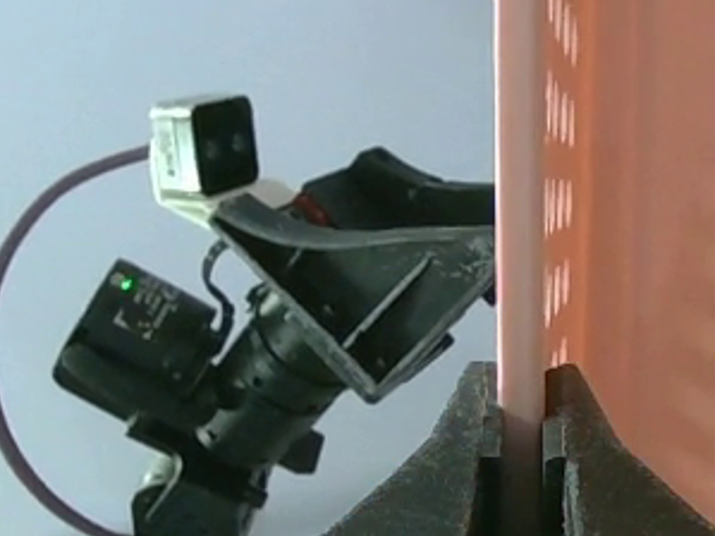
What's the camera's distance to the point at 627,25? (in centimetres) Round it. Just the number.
19
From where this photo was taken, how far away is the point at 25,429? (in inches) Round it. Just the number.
36
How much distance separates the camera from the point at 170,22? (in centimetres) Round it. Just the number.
83
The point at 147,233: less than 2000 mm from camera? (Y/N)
Y
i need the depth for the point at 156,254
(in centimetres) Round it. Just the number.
84
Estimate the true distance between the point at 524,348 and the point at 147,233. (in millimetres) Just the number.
747
